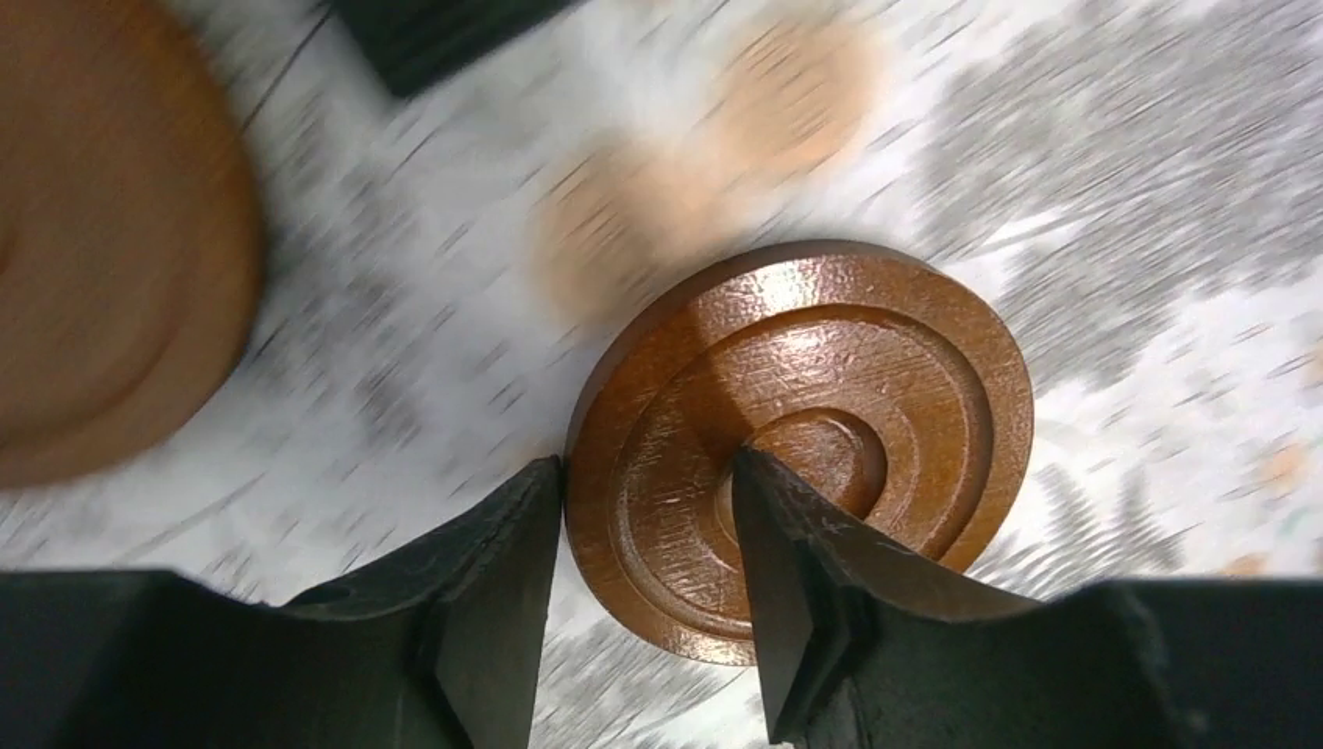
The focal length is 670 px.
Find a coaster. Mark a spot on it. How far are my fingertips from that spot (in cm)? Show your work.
Where the fingertips would meet: at (654, 466), depth ≈ 14.9 cm
Coaster: at (819, 351), depth ≈ 13.8 cm
Ahead = object depth - fingertip depth = 13.8 - 14.9 = -1.1 cm
Right of the fingertips ≈ 3.4 cm
Down from the fingertips ≈ -2.5 cm
Distance = √(ahead² + right² + down²) = √((-1.1)² + 3.4² + (-2.5)²) = 4.4 cm
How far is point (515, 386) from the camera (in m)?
0.14
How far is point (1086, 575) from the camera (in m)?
0.20
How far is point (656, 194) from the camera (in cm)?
12.8
